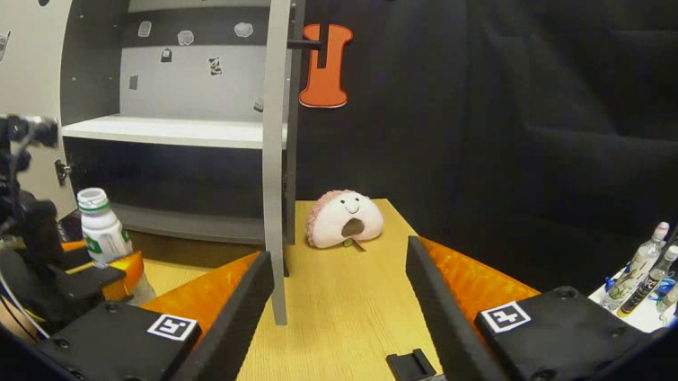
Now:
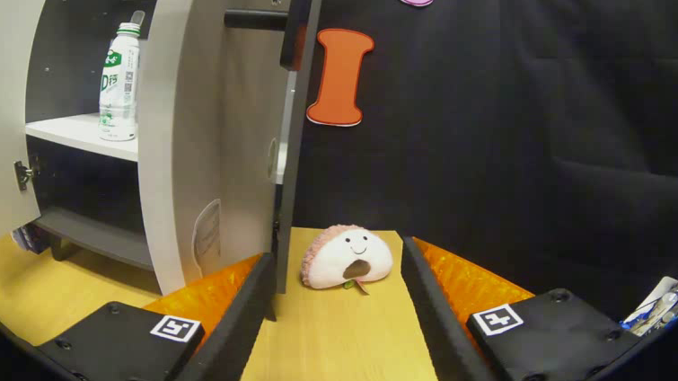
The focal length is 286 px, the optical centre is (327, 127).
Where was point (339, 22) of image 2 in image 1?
[321, 17]
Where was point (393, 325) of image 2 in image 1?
[389, 273]
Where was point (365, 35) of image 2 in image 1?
[345, 27]
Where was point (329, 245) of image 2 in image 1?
[327, 207]
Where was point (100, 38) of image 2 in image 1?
[113, 48]
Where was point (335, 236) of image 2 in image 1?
[331, 199]
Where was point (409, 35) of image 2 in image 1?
[384, 24]
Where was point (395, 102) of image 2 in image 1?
[375, 84]
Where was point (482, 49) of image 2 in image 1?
[451, 32]
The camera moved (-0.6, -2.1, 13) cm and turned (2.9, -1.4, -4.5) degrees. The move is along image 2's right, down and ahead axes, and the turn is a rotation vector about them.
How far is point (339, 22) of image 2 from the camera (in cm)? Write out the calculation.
Match in image 1: (321, 17)
Lens distortion: too large to triangulate
Estimated depth: about 79.6 cm
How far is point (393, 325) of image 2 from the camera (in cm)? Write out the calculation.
Match in image 1: (389, 273)
Lens distortion: too large to triangulate
Estimated depth: about 44.7 cm
